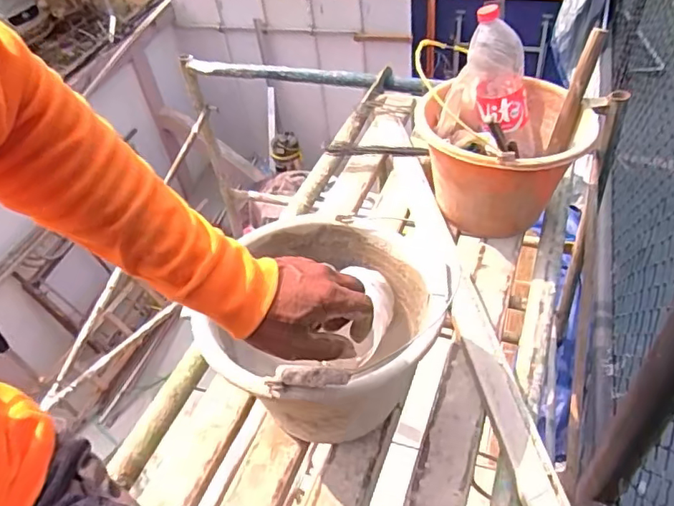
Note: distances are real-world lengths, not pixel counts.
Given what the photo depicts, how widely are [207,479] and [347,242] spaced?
353 millimetres

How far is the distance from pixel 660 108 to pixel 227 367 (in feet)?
4.768

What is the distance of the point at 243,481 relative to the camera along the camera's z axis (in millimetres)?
672

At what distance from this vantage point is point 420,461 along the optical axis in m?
0.670

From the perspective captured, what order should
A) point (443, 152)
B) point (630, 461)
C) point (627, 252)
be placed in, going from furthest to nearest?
1. point (627, 252)
2. point (630, 461)
3. point (443, 152)

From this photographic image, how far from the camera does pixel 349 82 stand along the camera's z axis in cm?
145.8

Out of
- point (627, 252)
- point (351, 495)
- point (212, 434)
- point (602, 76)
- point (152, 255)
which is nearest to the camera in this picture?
point (152, 255)

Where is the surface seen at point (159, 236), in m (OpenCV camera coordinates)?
(-0.131, -0.012, 0.399)

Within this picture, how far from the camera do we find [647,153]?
4.852ft

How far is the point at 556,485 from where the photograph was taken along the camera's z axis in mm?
606

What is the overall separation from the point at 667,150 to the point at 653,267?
308 mm

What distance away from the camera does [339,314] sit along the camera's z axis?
1.500ft

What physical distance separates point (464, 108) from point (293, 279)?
60.3 centimetres

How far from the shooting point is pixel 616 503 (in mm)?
1202

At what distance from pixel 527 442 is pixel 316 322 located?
352mm

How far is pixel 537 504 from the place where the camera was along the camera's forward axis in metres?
0.592

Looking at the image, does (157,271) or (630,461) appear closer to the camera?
(157,271)

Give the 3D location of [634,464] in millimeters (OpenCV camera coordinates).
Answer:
(659, 467, 1172)

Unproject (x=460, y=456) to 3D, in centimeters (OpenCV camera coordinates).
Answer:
(15.4, 25.5, 66.8)

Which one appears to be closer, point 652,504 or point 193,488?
point 193,488

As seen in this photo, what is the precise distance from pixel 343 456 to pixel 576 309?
4.251ft

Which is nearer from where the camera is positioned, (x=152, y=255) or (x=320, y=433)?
(x=152, y=255)

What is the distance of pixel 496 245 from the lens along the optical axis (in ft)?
3.023
